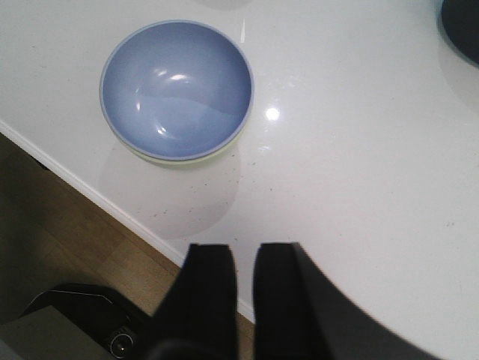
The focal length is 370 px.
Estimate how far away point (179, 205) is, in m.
0.358
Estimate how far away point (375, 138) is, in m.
0.395
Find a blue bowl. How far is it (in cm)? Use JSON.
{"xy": [177, 82], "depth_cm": 38.0}
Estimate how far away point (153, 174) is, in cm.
37.0
